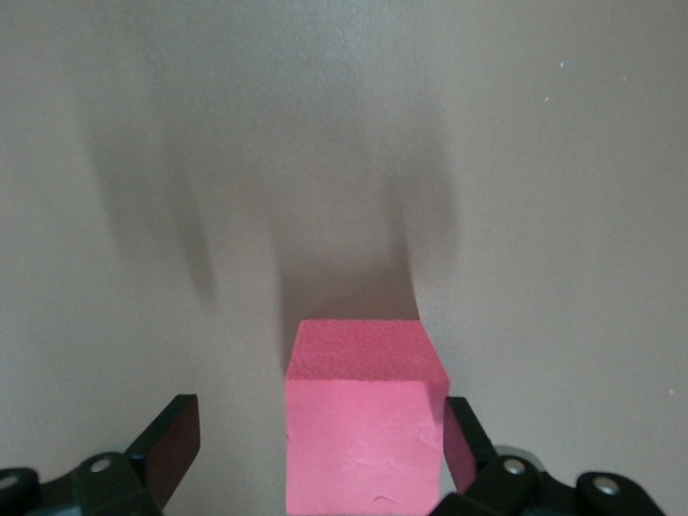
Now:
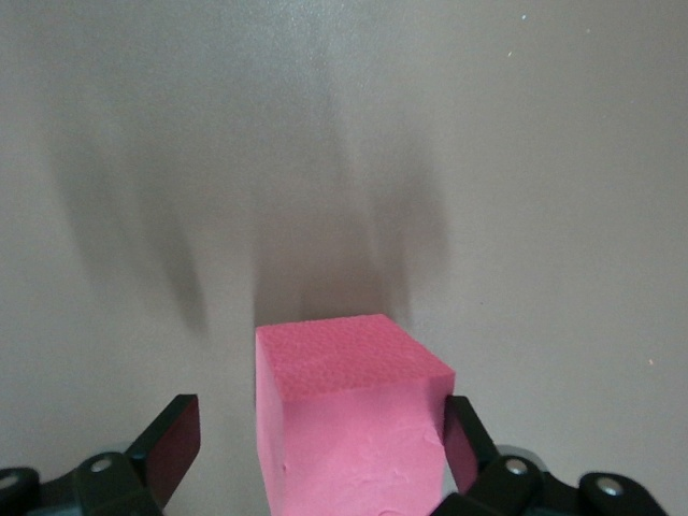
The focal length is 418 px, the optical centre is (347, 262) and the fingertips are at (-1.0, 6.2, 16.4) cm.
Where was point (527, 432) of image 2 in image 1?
[538, 434]
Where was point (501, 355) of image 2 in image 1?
[515, 359]
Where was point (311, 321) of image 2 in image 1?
[349, 320]
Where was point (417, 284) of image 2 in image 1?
[436, 283]
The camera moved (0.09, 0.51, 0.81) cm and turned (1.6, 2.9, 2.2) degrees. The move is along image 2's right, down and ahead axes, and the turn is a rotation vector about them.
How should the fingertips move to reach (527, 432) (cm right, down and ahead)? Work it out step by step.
Same point in image 1: (538, 434)
Lens distortion: small
Corrected for the turn = (538, 434) rotated by (-1.6, -2.9, -2.2) degrees = (522, 437)
Disparity in x = 522 - 527 = -5 px, too small to triangulate
Depth by eye ≈ 21.1 cm
Right of the camera ≈ 9.2 cm
Down from the camera ≈ 8.7 cm
From the fingertips = (right, down, depth) - fingertips = (9.2, 8.7, 21.1) - (-1.0, 6.2, 16.4) = (10.2, 2.5, 4.7) cm
Is that point where the fingertips would close? no
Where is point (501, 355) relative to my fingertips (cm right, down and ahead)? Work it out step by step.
Same point in image 1: (515, 359)
Lens distortion: small
Corrected for the turn = (515, 359) rotated by (-1.6, -2.9, -2.2) degrees = (496, 363)
Disparity in y = 363 - 355 = 8 px, too small to triangulate
Depth by eye ≈ 20.1 cm
Right of the camera = (x - centre x) · depth / focal length = (501 - 347) · 20.1 / 418 = 7.4 cm
Down from the camera = (y - centre y) · depth / focal length = (355 - 262) · 20.1 / 418 = 4.5 cm
From the fingertips = (right, down, depth) - fingertips = (7.4, 4.5, 20.1) - (-1.0, 6.2, 16.4) = (8.4, -1.7, 3.7) cm
Is that point where the fingertips would close? no
